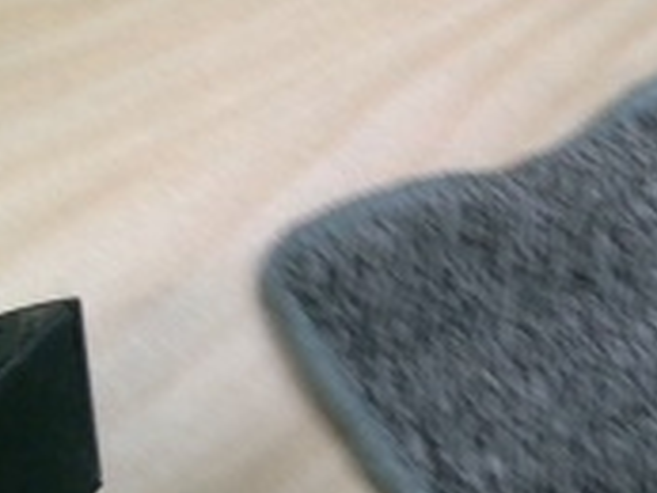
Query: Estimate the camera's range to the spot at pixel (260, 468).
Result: 121 millimetres
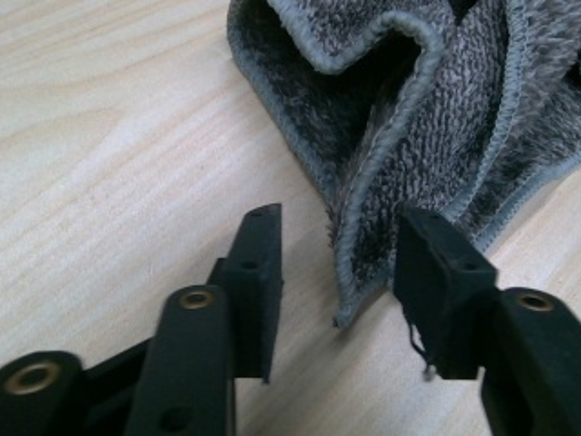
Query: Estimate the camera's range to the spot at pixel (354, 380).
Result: 104 millimetres
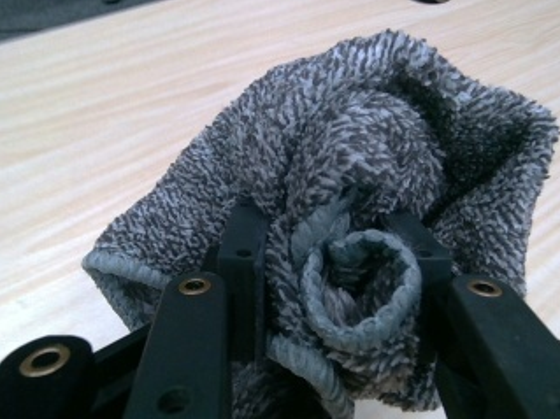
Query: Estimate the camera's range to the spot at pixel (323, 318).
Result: 79 millimetres
